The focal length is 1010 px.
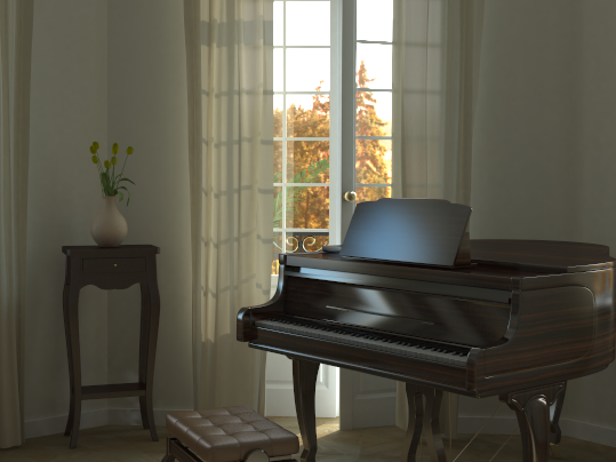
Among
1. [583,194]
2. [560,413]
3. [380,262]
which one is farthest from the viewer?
[583,194]

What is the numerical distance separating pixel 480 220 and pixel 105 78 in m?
2.43

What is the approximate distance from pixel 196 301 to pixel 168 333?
0.31 metres

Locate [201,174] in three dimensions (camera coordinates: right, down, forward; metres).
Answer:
(-0.63, -0.34, 6.06)

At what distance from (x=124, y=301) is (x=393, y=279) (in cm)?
241

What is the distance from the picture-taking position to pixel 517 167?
5982 millimetres

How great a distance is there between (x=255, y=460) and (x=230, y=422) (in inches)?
12.9

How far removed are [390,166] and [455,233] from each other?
204 cm

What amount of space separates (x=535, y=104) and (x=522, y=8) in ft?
1.88

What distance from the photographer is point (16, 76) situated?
225 inches

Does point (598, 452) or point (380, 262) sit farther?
point (598, 452)

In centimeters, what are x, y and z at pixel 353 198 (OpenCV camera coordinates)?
(27, -19, 602)

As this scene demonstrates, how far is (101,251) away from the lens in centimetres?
575

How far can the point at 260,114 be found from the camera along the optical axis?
603 cm

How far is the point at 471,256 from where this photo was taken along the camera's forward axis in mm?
4457

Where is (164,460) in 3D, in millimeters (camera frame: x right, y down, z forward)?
(-591, 941, 4215)

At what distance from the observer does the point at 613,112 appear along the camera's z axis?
5707mm

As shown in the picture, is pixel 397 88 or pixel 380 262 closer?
pixel 380 262

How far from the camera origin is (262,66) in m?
6.01

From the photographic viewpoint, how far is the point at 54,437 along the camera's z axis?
6009mm

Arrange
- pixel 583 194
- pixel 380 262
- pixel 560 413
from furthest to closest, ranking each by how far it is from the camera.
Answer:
pixel 583 194 > pixel 560 413 > pixel 380 262

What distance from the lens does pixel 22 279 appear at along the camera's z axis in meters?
5.76
